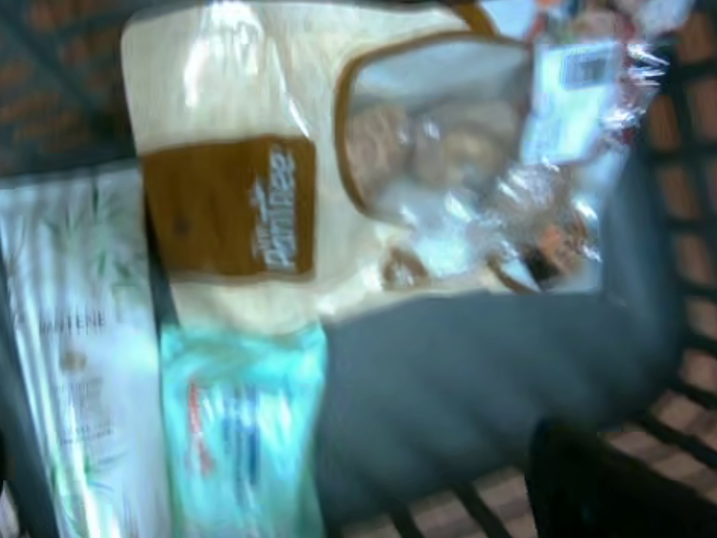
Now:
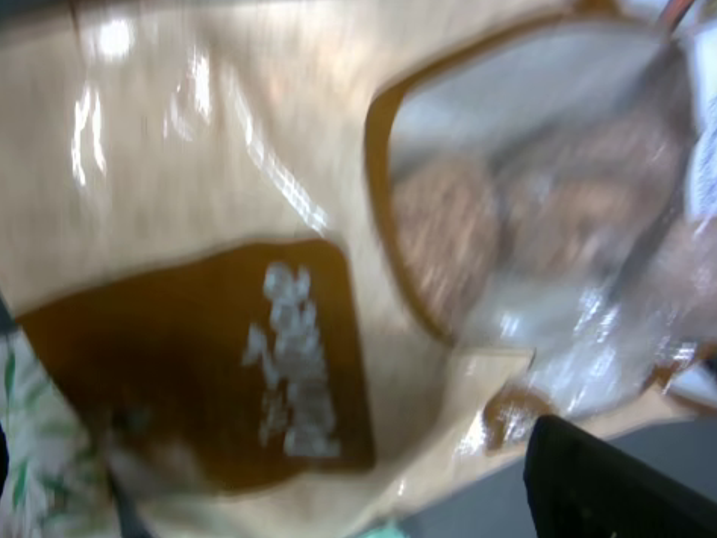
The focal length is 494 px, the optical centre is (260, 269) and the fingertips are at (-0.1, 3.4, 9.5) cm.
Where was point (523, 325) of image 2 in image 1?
[411, 211]
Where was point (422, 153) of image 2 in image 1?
[370, 101]
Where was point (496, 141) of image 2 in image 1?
[414, 100]
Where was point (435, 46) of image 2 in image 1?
[385, 40]
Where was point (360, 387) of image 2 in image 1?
[311, 231]
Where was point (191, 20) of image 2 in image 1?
[257, 9]
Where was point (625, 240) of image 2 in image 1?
[483, 172]
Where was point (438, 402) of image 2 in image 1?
[356, 249]
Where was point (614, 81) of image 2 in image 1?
[490, 75]
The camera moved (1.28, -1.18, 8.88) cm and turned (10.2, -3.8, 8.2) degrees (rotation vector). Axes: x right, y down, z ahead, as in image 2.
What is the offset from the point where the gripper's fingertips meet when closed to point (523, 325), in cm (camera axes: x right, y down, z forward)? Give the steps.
In image 1: (411, 211)
Lens distortion: small
Corrected for the turn = (411, 211) rotated by (-10.2, 3.8, -8.2) degrees = (442, 275)
Shift in x = 442 - 523 = -81 px
Pixels from centre = 442 - 260 = 182 px
Depth = (focal length * move right - pixels from centre * move ahead) / shift = (494 * 1.28 - 182 * 8.88) / (-81) = (632.32 - 1616.16) / (-81) = -983.84 / (-81) = 12.1 cm
Right of the camera = (x - centre x) * depth / focal length = (523 - 260) * 12.1 / 494 = 6.4 cm
Down from the camera = (y - centre y) * depth / focal length = (325 - 269) * 12.1 / 494 = 1.4 cm
From the fingertips = (right, down, depth) - fingertips = (6.4, 1.4, 12.1) - (-0.1, 3.4, 9.5) = (6.5, -2.0, 2.6) cm
If I closed now, would that point be between the fingertips? no
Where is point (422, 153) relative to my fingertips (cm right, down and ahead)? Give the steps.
In image 1: (370, 101)
Lens distortion: small
Corrected for the turn = (370, 101) rotated by (-10.2, 3.8, -8.2) degrees = (381, 177)
Shift in x = 381 - 422 = -41 px
Pixels from centre = 381 - 260 = 121 px
Depth = (focal length * move right - pixels from centre * move ahead) / shift = (494 * 1.28 - 121 * 8.88) / (-41) = (632.32 - 1074.48) / (-41) = -442.16 / (-41) = 10.8 cm
Right of the camera = (x - centre x) * depth / focal length = (422 - 260) * 10.8 / 494 = 3.5 cm
Down from the camera = (y - centre y) * depth / focal length = (153 - 269) * 10.8 / 494 = -2.5 cm
From the fingertips = (right, down, depth) - fingertips = (3.5, -2.5, 10.8) - (-0.1, 3.4, 9.5) = (3.6, -5.9, 1.3) cm
If I closed now, would that point be between the fingertips? no
